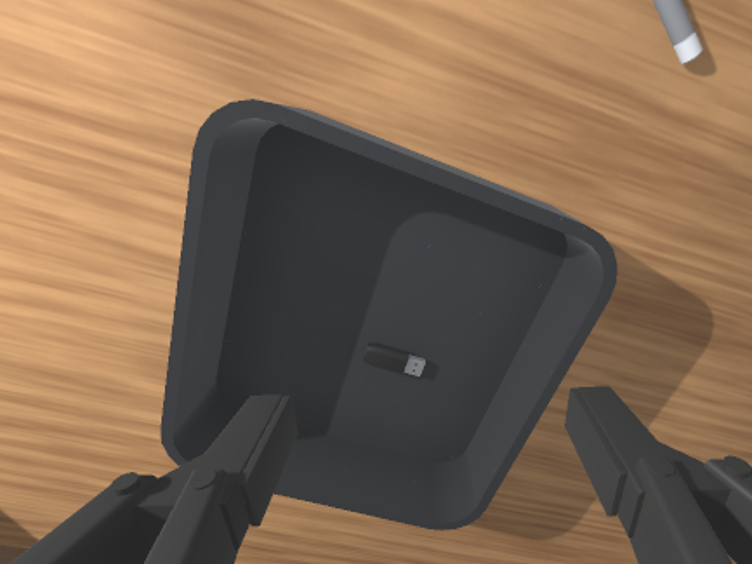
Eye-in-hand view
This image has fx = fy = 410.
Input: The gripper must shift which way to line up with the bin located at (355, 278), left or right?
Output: left
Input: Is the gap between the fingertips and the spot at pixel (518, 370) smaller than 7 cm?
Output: no
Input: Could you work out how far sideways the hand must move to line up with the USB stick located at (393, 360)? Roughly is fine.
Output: left 2 cm
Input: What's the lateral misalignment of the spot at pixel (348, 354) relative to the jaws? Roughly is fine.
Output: left 5 cm
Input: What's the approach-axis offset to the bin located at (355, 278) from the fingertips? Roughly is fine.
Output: 15 cm
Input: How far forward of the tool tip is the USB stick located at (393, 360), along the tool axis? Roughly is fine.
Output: 14 cm
